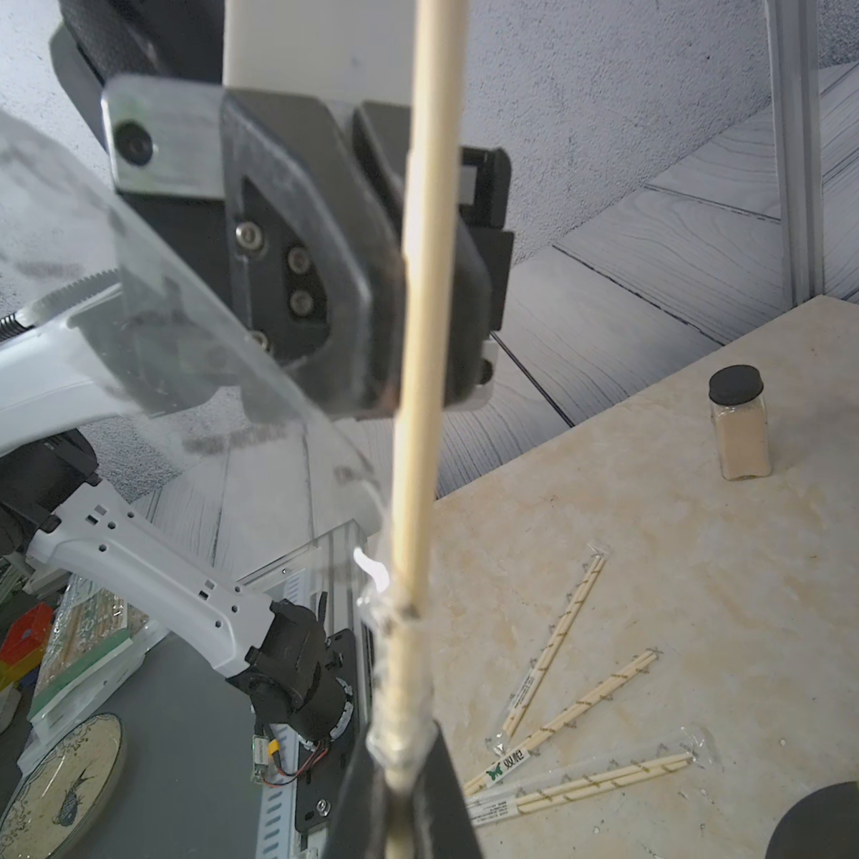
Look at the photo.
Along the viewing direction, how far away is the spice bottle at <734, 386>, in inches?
About 17.6 inches.
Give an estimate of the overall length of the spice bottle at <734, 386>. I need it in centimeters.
Roughly 10.8 centimeters at its longest.
